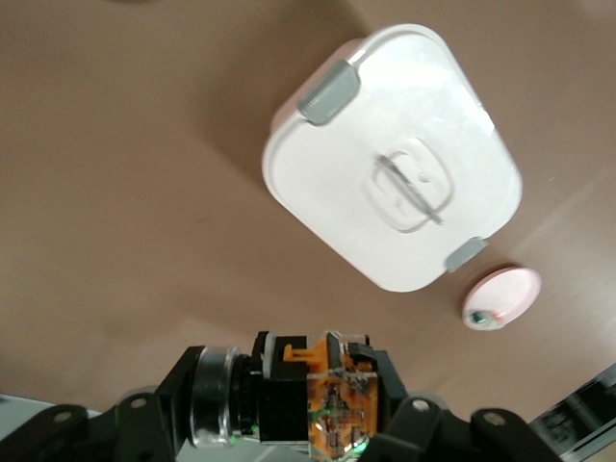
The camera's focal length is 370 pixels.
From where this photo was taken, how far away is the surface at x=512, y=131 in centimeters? 62.6 cm.
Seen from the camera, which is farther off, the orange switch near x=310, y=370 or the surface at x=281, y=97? The surface at x=281, y=97.
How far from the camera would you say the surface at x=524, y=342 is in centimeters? 100.0 cm.
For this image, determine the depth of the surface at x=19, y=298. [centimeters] 58.5 cm.
